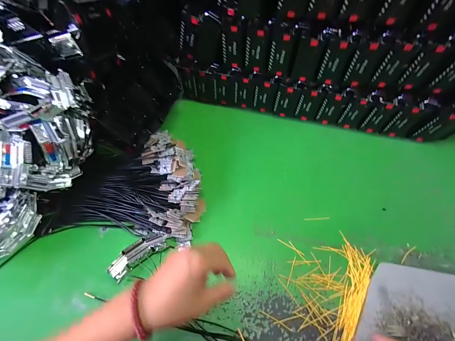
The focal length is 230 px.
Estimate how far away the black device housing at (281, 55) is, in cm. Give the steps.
Opposite edges: (285, 32), (277, 76)
True size ≈ 9.8 cm
Size in pixels = √((285 - 277)² + (76 - 32)²) = 45 px
Distance = focal length · true size / size in pixels = 230 · 9.8 / 45 = 50.1 cm
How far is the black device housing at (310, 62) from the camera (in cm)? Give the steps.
Opposite edges: (314, 37), (301, 81)
True size ≈ 9.9 cm
Size in pixels = √((314 - 301)² + (81 - 37)²) = 46 px
Distance = focal length · true size / size in pixels = 230 · 9.9 / 46 = 49.5 cm
